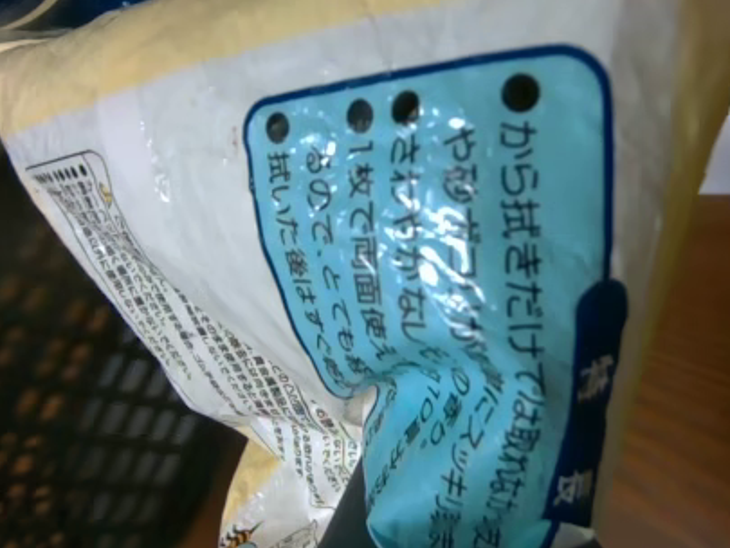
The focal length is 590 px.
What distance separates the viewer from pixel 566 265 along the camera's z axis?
5.9cm

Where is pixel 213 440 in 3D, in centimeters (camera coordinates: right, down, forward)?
(-13.9, 15.6, 56.8)

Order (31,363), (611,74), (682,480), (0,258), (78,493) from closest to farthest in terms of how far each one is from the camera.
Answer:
(611,74) → (682,480) → (0,258) → (31,363) → (78,493)

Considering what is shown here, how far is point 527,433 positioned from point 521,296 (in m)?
0.01

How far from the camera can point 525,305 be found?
61mm

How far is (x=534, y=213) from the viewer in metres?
0.06

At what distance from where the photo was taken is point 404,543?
64 mm

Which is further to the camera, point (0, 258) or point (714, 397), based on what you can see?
point (0, 258)

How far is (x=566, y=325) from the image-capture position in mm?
60

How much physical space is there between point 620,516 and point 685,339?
4.20 inches

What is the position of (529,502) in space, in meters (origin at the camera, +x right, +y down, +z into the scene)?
(0.018, 0.025, 0.063)

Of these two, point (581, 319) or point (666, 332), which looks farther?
point (666, 332)

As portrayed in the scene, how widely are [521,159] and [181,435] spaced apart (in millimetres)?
539

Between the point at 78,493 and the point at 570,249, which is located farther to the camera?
the point at 78,493

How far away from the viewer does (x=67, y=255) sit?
1.453 feet

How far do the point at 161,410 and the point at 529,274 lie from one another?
20.18 inches

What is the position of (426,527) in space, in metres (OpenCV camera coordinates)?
(0.007, 0.028, 0.065)

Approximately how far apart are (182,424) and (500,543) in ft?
1.71

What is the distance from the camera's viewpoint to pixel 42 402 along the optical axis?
45.7cm

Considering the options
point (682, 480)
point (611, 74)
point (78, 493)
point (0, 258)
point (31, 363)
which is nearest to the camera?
point (611, 74)

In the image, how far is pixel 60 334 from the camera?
45.3cm

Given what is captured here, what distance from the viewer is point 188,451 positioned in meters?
0.55
